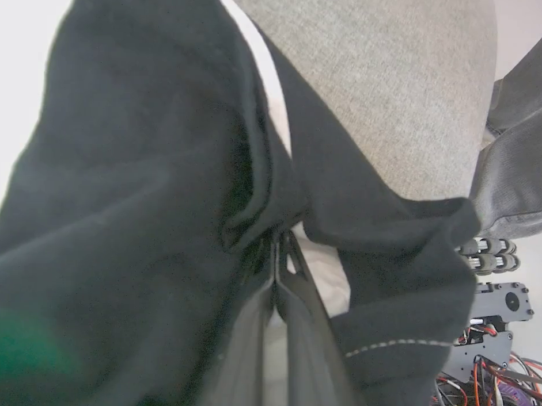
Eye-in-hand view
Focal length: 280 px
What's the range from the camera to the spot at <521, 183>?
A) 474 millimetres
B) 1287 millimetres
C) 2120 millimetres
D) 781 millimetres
A)
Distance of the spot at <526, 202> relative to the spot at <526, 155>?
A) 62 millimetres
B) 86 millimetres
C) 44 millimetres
B)
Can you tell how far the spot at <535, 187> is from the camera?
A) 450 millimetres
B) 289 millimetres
A)
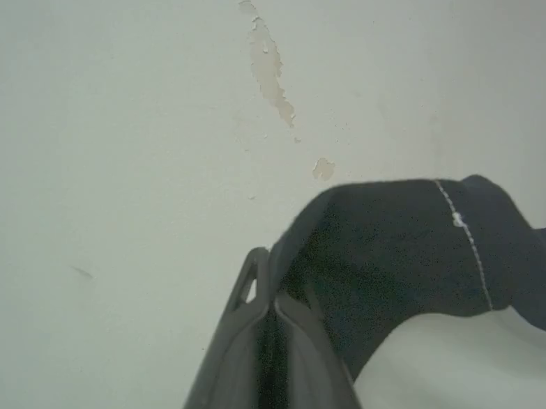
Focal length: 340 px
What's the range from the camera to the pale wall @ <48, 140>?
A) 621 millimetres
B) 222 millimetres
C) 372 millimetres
B)
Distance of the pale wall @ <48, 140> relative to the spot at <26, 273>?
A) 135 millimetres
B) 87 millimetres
B)
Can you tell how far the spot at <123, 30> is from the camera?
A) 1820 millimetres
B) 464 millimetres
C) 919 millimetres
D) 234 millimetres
D)
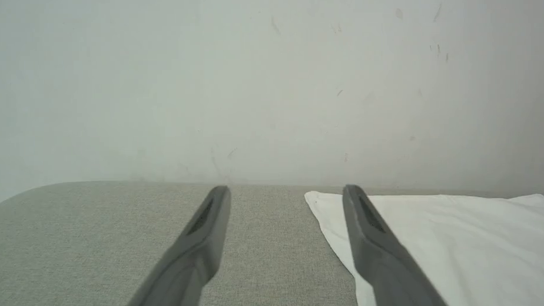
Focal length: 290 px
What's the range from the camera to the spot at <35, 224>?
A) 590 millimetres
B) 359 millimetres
B)
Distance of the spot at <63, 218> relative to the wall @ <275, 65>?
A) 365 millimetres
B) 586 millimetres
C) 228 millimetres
A)
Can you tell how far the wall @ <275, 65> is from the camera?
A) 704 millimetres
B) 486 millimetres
B)
